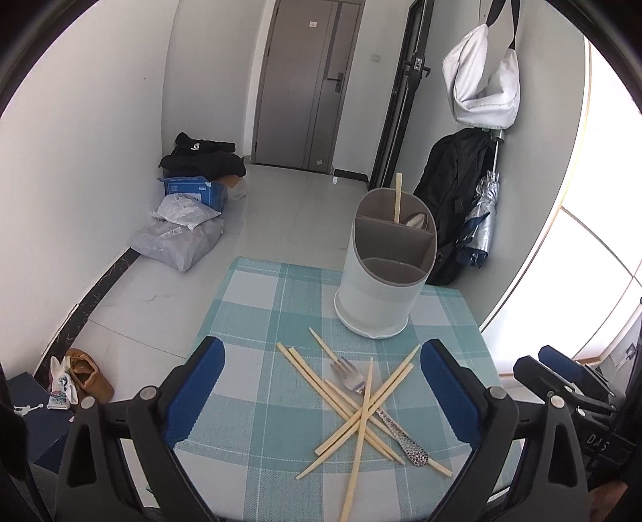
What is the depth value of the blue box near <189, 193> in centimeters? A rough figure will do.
111

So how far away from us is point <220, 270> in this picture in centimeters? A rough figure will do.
100

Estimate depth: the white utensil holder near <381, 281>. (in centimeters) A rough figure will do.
27

